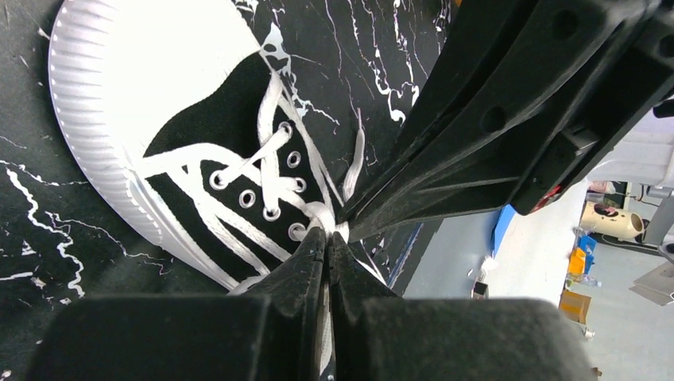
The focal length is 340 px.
Of the spot at (297, 236) and the spot at (183, 219), the one sitting further away is the spot at (297, 236).
The vector from the spot at (470, 44) to the spot at (297, 236) has a length of 11 cm.
Comparing how far the spot at (470, 44) and the spot at (540, 285) are from the camera, the farther is the spot at (540, 285).
The distance of the spot at (183, 219) from the spot at (540, 285) is about 260 cm.
The spot at (596, 244) sits 255 cm from the camera.
The spot at (168, 224) appears at a camera distance of 14 cm.
The image puts the spot at (599, 233) at a depth of 257 cm.
